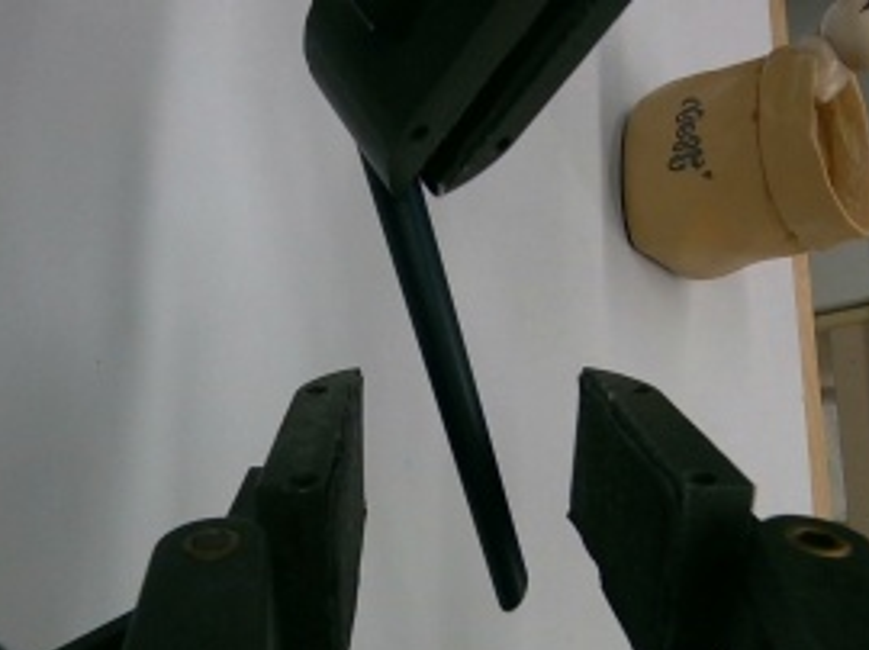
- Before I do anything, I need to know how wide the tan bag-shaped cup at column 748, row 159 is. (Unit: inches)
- 4 in.
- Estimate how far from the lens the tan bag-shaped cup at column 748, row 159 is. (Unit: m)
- 0.25 m.
